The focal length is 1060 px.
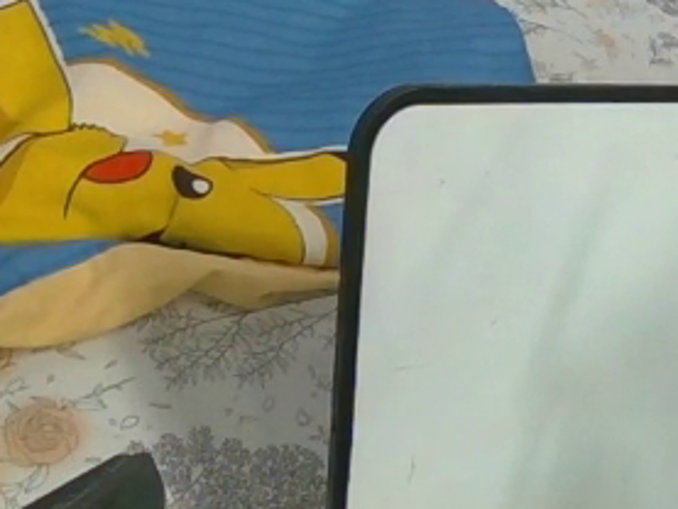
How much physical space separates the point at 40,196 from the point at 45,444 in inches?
4.20

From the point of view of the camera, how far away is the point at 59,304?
0.43 m

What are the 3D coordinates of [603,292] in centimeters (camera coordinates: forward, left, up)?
(35.9, -9.3, -1.3)

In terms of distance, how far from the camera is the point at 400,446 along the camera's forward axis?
1.118ft

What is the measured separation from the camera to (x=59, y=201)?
0.46 m

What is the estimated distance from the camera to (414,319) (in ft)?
1.08

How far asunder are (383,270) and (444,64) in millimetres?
296

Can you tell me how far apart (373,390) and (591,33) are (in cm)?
48.0

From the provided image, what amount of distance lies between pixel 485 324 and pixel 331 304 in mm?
166

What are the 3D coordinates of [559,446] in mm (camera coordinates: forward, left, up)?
(375, -81, -70)

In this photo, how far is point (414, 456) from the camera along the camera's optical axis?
1.133ft

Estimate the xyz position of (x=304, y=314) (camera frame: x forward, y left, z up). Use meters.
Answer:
(0.491, 0.014, -0.028)

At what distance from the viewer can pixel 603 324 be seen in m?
0.36

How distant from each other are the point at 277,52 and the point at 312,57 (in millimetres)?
19

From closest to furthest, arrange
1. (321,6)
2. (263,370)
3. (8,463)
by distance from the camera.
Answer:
(8,463) → (263,370) → (321,6)

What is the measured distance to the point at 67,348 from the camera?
1.444 ft

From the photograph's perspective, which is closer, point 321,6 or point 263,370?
point 263,370

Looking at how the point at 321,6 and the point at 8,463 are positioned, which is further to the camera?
the point at 321,6

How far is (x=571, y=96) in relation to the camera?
0.33 metres

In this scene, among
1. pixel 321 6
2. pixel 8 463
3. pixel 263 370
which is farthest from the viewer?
pixel 321 6

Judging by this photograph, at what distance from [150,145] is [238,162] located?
0.132ft

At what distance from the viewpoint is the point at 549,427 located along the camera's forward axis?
36.9 centimetres
